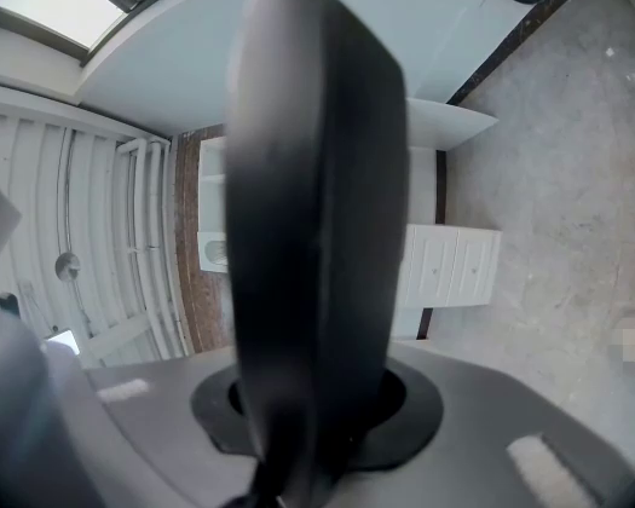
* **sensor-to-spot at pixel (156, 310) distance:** 4.8 ft
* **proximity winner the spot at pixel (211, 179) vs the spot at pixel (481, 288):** The spot at pixel (481, 288)
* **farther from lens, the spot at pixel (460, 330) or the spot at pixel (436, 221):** The spot at pixel (436, 221)
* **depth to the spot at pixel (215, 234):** 4.0 ft
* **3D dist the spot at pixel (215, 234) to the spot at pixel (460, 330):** 5.9 ft
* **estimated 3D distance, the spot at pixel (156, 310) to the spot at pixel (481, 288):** 8.4 ft
